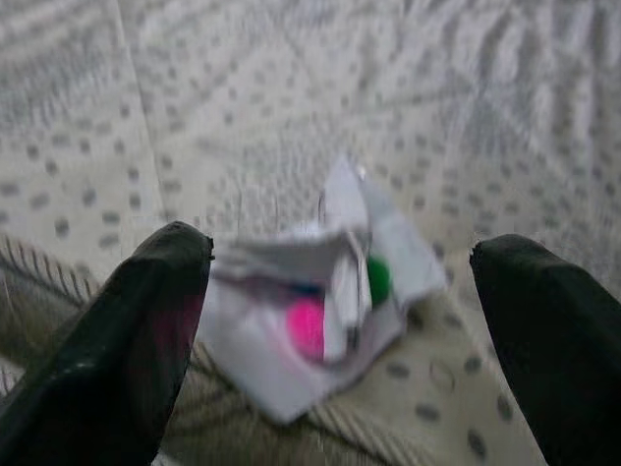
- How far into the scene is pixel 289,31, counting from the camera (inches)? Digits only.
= 10.4
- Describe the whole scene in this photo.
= A crumpled white piece of paper or wrapper with bright pink, green and blue spots of colour lies on a pale fabric covered in small dark spots. A thick corded or striped edge runs across the lower left of the fabric. Two black gripper fingers reach in from either side, and the picture is somewhat blurry.
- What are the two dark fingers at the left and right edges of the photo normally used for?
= Gripping and picking up objects
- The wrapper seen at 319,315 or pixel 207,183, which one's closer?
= wrapper seen at 319,315
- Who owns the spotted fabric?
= The photo can't tell us that.
